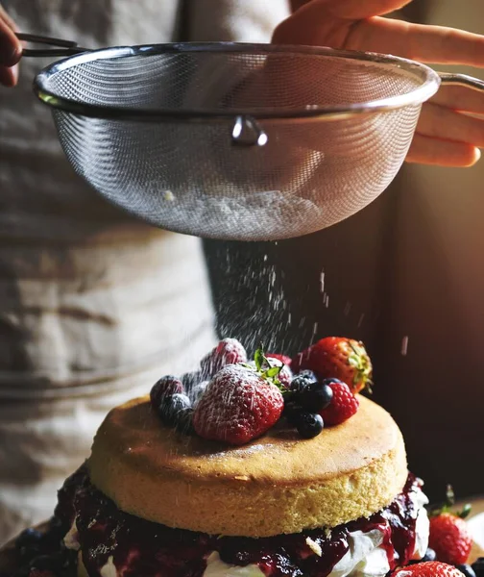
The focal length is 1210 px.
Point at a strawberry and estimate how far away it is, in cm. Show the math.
Position in the image: (237, 406)
Edge pixels: (194, 426), (277, 388)
Size in the image = √((277 − 194)² + (426 − 388)²) = 91 px
True size ≈ 4.6 cm
Depth = focal length × true size / size in the image = 1210 × 4.6 / 91 = 61.2 cm
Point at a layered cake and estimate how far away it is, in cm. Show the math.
Position in the image: (249, 474)
Edge pixels: (59, 497), (404, 457)
Size in the image = √((404 − 59)² + (497 − 457)²) = 347 px
True size ≈ 17.6 cm
Depth = focal length × true size / size in the image = 1210 × 17.6 / 347 = 61.4 cm
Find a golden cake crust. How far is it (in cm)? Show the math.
Position in the image: (250, 473)
Edge pixels: (91, 473), (405, 476)
Size in the image = √((405 − 91)² + (476 − 473)²) = 314 px
True size ≈ 15.7 cm
Depth = focal length × true size / size in the image = 1210 × 15.7 / 314 = 60.5 cm
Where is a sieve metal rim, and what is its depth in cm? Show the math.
Position in the image: (229, 114)
Edge pixels: (34, 86), (440, 83)
Size in the image = √((440 − 34)² + (86 − 83)²) = 406 px
True size ≈ 18.7 cm
Depth = focal length × true size / size in the image = 1210 × 18.7 / 406 = 55.7 cm
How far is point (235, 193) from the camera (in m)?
0.60
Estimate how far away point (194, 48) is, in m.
0.70
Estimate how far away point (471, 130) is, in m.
0.73
